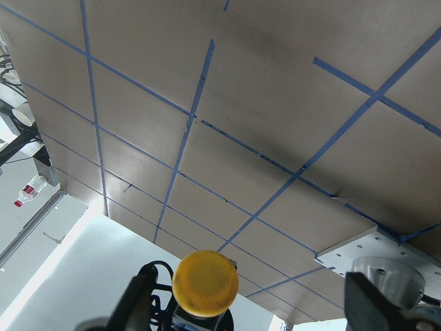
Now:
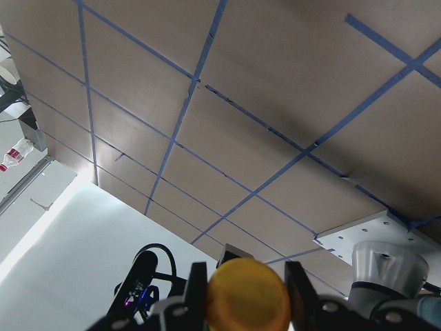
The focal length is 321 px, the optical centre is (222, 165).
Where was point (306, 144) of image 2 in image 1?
[296, 168]
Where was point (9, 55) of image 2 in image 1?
[25, 100]
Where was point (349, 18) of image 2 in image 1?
[316, 60]
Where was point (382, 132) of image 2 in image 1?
[360, 155]
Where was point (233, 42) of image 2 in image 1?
[222, 83]
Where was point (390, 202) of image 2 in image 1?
[378, 218]
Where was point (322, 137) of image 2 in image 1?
[309, 161]
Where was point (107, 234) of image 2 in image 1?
[118, 265]
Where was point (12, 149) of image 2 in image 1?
[27, 186]
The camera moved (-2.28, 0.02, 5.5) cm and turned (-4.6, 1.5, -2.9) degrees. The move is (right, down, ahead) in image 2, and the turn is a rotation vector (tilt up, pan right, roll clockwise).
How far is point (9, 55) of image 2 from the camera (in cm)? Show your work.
Same point in image 1: (25, 100)
Lens distortion: small
With the camera's turn undone = (25, 100) rotated by (4.6, -1.5, 2.9) degrees = (13, 61)
Parallax in y = 61 − 55 = 6 px, too small to triangulate
Estimated depth ≈ 90.1 cm
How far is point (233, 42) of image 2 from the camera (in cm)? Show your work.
Same point in image 1: (222, 83)
Lens distortion: small
With the camera's turn undone = (222, 83) rotated by (4.6, -1.5, 2.9) degrees = (218, 55)
Parallax in x = 218 − 233 = -15 px
Pixels from centre = 218 − 222 = -4 px
Depth = (focal length × move right − pixels from centre × move ahead) / parallax = (321 × (-2.28) − (-4) × 5.5) / (-15) = (-731.88 − (-22)) / (-15) = -709.88 / (-15) = 47.3 cm
